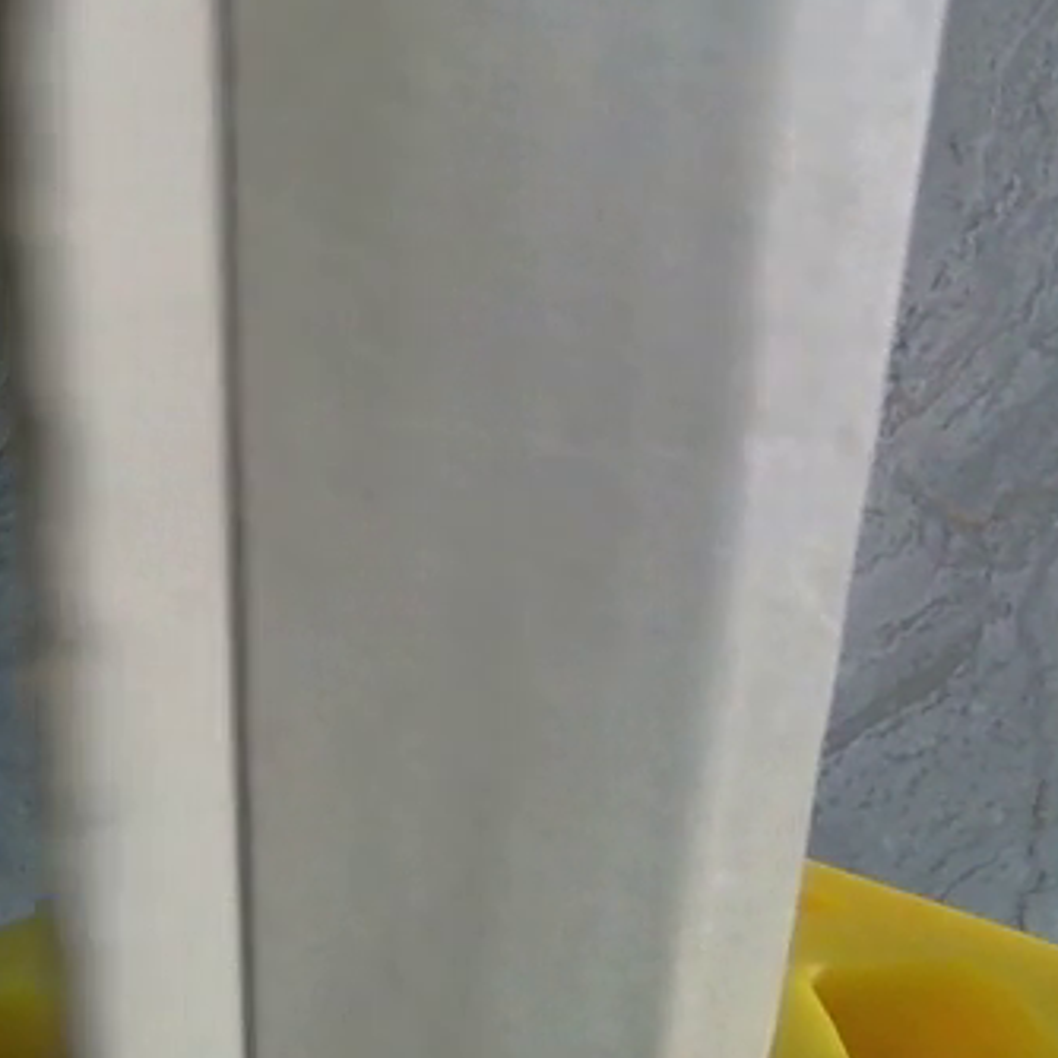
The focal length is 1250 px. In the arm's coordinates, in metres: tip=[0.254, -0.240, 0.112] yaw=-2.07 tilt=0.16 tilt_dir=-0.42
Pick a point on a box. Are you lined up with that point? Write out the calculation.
Box: pixel (536, 312)
Where the gripper would land: (481, 486)
Gap right in the picture ≈ 0.003 m
Gap up in the picture ≈ 0.051 m
Picture right, in the arm's axes = (cos(yaw), sin(yaw)) = (cos(-2.07), sin(-2.07)) = (-0.479, -0.878)
Picture up, in the arm's axes = (-sin(yaw), cos(yaw)) = (0.878, -0.479)
Move = gap right · picture right + gap up · picture up = 0.003 · (-0.479, -0.878) + 0.051 · (0.878, -0.479) = (0.043, -0.027) m
Goal = tip + move = (0.254, -0.240) + (0.043, -0.027) = (0.297, -0.267) m
Distance to move = √(0.043² + (-0.027)²) = 0.051 m
Lined up (within 0.02 m)? 0.051 ≥ 0.02, so no
